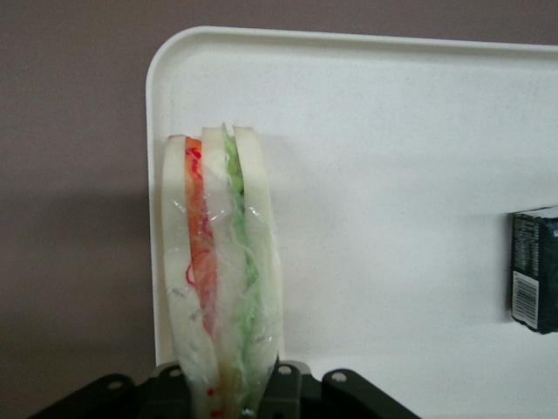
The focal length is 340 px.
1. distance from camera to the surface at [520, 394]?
236 mm
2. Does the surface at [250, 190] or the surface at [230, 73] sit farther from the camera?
The surface at [230, 73]
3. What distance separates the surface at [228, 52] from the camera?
191 mm
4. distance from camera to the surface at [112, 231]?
204 mm
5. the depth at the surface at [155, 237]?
199 mm
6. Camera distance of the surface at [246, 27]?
192 mm
